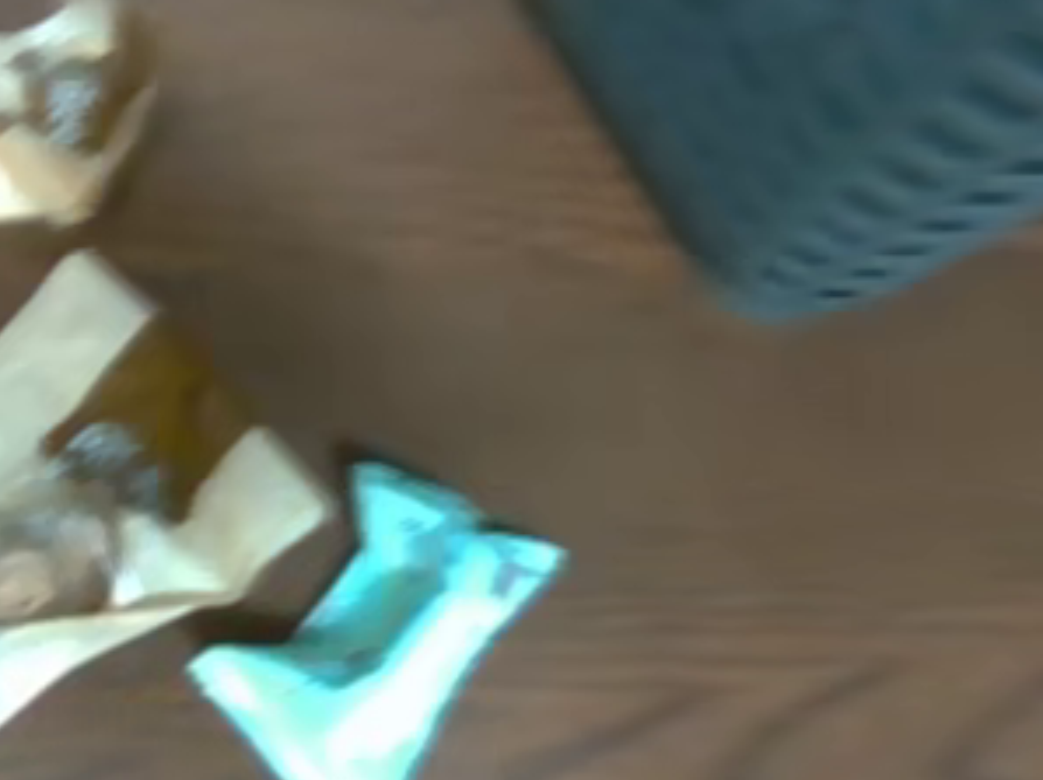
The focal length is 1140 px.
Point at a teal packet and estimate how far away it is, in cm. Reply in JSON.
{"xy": [330, 697], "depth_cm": 36.8}
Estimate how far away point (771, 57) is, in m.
0.38
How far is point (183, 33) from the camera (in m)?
0.49
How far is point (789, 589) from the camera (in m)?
0.46
